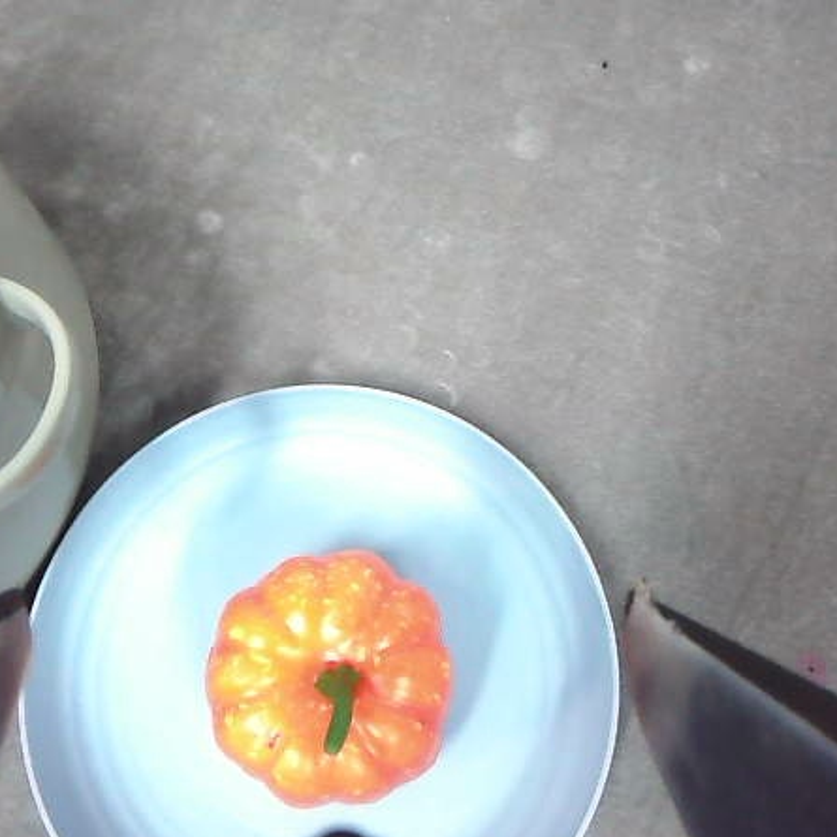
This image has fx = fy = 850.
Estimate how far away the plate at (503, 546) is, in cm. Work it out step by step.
Actual size ≈ 15.7 cm
Edge pixels: (320, 386), (320, 834)
Apparent size = 834 − 386 = 448 px
Depth = focal length × actual size ÷ apparent size = 850 × 15.7 ÷ 448 = 29.8 cm
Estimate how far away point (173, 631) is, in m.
0.315
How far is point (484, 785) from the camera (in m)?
0.290
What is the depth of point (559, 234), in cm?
36.2
